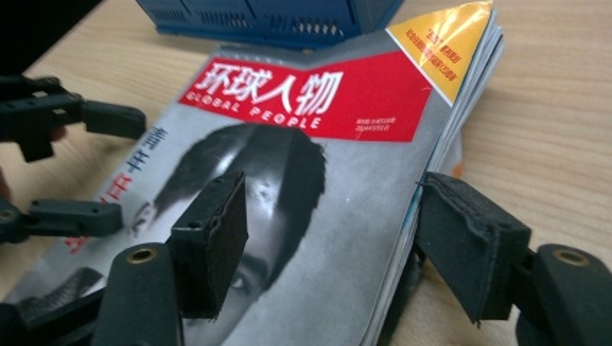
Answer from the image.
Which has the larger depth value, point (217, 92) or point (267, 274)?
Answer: Comparing point (217, 92) with point (267, 274), the object at greater depth is point (217, 92).
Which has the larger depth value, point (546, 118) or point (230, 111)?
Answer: Between point (546, 118) and point (230, 111), the greater distance from the camera belongs to point (230, 111).
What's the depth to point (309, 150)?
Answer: Relative to the camera, point (309, 150) sits at a depth of 162mm.
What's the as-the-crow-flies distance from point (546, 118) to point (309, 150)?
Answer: Straight-line distance, point (546, 118) to point (309, 150): 107mm.
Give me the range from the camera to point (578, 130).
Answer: The camera depth at point (578, 130) is 129mm.
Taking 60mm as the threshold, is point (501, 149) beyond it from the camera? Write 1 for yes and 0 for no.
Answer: 1
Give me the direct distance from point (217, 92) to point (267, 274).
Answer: The distance of point (217, 92) from point (267, 274) is about 139mm.
